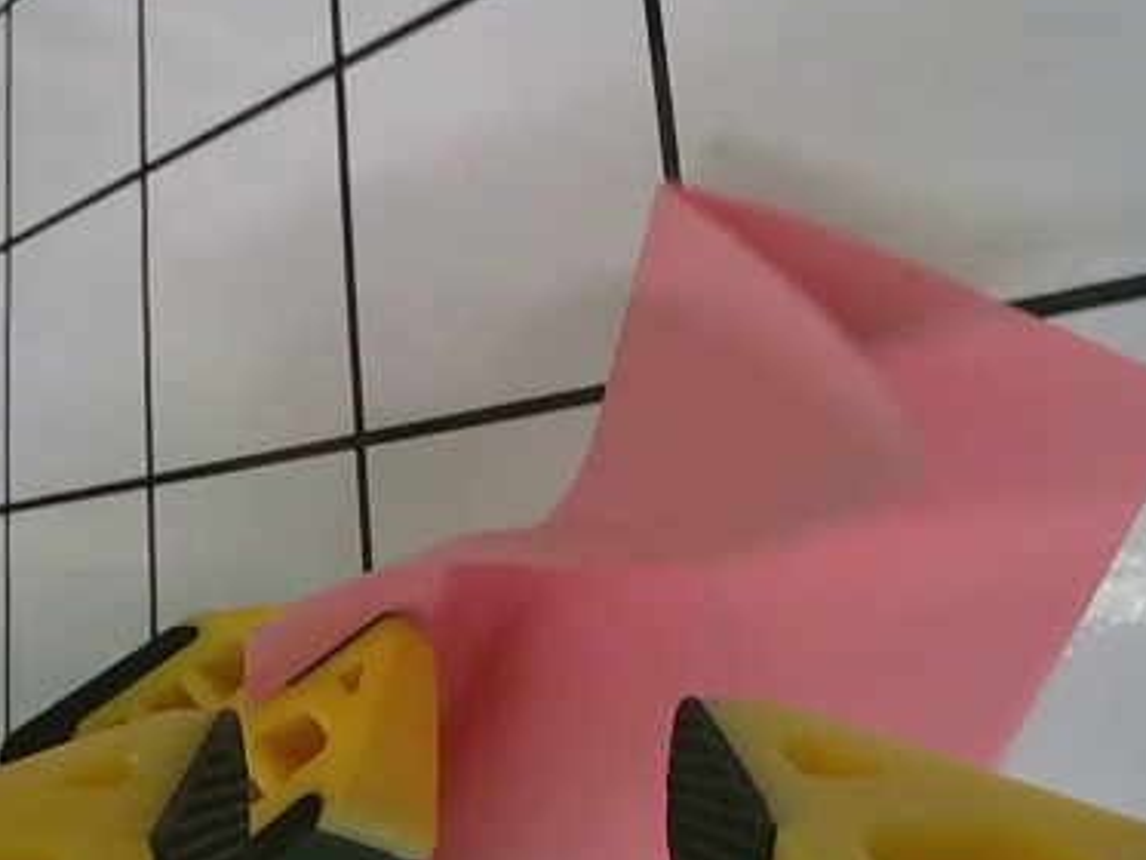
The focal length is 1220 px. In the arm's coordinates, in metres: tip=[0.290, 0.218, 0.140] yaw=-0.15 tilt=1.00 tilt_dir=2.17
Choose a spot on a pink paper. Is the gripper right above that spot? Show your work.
Pink paper: at (852, 505)
Where the gripper would land: (1090, 662)
Error right in the image ≈ -0.034 m
Error up in the image ≈ 0.025 m
Image right, in the arm's axes = (cos(yaw), sin(yaw)) = (cos(-0.15), sin(-0.15)) = (0.989, -0.149)
Image up, in the arm's axes = (-sin(yaw), cos(yaw)) = (0.149, 0.989)
Move = error right × image right + error up × image up = -0.034 × (0.989, -0.149) + 0.025 × (0.149, 0.989) = (-0.030, 0.030) m
Target = tip + move = (0.290, 0.218) + (-0.030, 0.030) = (0.260, 0.248) m
Distance to move = √((-0.030)² + 0.030²) = 0.042 m
Lined up (within 0.02 m)? 0.042 ≥ 0.02, so no
